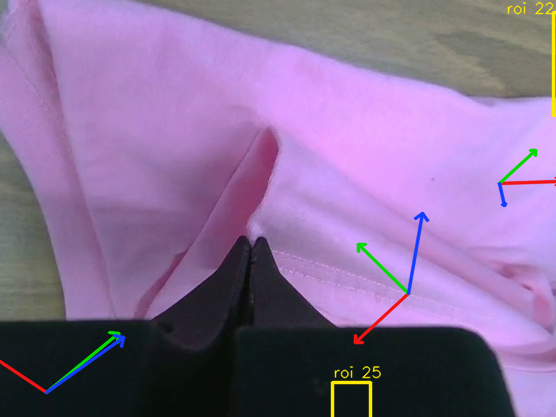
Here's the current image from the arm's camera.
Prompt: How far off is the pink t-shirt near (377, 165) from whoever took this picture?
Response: Around 18.7cm

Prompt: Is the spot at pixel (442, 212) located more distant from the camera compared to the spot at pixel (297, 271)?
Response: Yes

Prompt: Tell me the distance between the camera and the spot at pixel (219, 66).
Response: Around 15.1cm

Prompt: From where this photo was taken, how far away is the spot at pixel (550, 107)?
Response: Around 21.9cm

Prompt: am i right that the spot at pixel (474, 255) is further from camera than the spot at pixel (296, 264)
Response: Yes

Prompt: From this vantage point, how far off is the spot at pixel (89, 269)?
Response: Around 15.8cm

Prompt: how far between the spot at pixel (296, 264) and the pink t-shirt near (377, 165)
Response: Around 5.5cm

